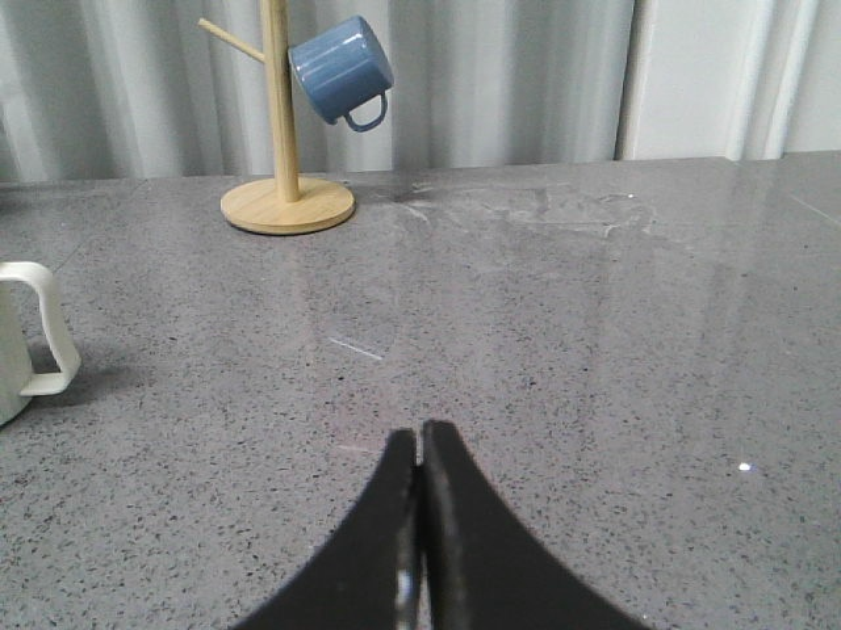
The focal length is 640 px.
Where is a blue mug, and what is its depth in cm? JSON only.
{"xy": [343, 71], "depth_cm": 53.1}
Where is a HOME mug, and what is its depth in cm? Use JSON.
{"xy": [19, 383], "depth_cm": 34.7}
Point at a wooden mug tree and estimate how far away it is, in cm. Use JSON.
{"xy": [287, 204], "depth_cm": 60.6}
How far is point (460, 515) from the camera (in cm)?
8.3
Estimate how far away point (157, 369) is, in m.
0.389
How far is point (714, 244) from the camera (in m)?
0.545
